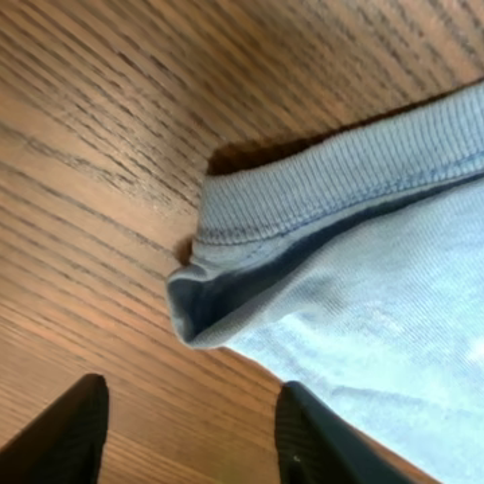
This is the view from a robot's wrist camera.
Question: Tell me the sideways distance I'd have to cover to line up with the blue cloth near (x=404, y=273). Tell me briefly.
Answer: 2.2 in to the right, approximately.

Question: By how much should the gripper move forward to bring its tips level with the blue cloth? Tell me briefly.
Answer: 1.1 in in the pointing direction.

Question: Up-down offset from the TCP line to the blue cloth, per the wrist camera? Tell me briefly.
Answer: Target offset 0.6 in up.

